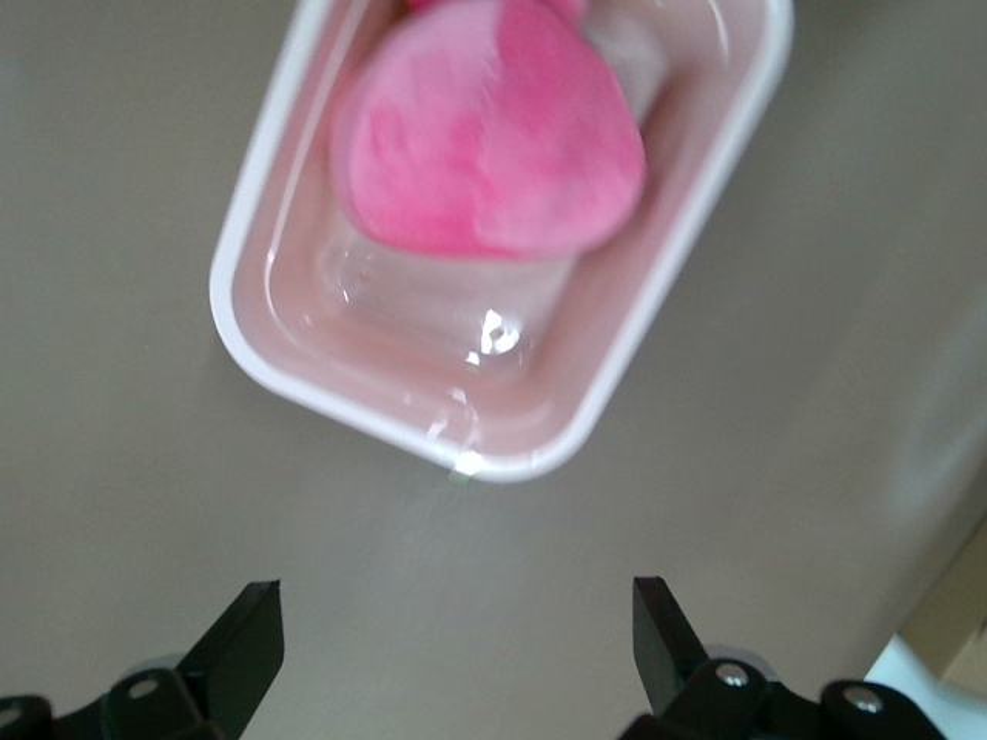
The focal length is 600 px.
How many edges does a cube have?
12 edges
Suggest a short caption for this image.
Pink plush in a plastic tub
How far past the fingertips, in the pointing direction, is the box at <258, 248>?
0.202 metres.
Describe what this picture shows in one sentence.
A pink plush object sits in a pale pink plastic tub with a white rim on a grey surface, with two black gripper fingers at the bottom of the view.
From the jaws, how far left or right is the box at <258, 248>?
Left: 0.128 metres.
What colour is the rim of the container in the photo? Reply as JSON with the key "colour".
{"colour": "white"}
